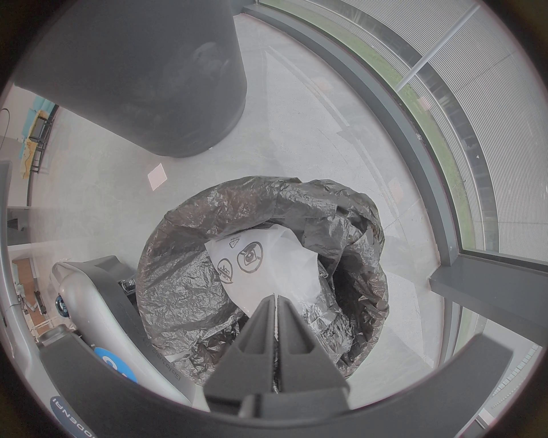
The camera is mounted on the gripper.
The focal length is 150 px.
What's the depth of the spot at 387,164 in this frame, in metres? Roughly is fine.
about 0.33 metres
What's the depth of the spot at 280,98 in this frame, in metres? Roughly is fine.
about 0.34 metres
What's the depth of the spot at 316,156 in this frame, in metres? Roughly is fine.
about 0.33 metres
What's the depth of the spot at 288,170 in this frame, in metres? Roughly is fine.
about 0.33 metres
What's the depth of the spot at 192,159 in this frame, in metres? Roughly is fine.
about 0.34 metres
